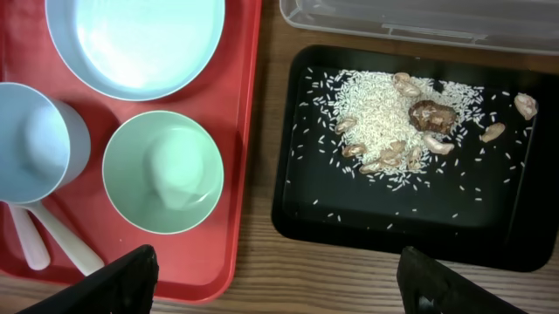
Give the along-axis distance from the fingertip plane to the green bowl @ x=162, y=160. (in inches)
Roughly 8.3 inches.

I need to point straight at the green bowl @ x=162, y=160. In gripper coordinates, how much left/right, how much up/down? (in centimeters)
Left: 12.9 centimeters, then down: 6.3 centimeters.

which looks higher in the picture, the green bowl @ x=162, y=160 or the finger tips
The green bowl @ x=162, y=160.

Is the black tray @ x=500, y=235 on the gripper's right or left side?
Right.

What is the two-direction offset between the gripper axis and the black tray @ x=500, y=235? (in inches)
Right: 9.4 inches, then down: 5.1 inches.

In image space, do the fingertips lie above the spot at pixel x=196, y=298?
Yes.

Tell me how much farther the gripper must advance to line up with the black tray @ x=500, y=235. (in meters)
Roughly 0.169 meters.

